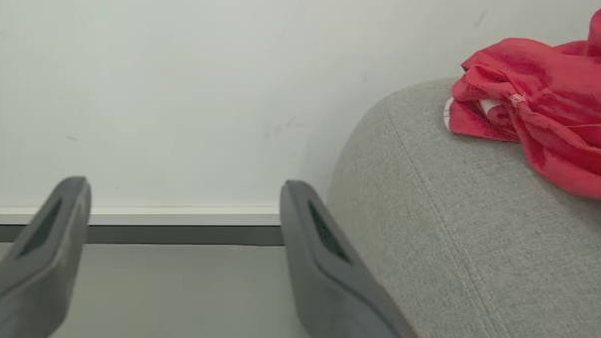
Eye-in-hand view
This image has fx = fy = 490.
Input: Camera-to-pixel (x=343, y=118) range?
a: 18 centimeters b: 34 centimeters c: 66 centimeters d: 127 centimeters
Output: c: 66 centimeters
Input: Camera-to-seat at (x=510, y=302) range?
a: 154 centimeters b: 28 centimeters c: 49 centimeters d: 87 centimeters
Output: b: 28 centimeters
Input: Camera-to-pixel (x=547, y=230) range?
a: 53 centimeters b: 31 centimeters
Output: b: 31 centimeters
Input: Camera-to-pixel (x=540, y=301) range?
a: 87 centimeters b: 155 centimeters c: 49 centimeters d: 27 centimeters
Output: d: 27 centimeters
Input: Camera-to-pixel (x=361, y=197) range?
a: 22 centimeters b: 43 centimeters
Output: b: 43 centimeters
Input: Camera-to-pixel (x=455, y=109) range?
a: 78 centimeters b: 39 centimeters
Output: b: 39 centimeters
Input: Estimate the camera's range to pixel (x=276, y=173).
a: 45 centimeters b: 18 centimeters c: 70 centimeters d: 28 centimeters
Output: c: 70 centimeters
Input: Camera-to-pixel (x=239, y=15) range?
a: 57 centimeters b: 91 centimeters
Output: a: 57 centimeters
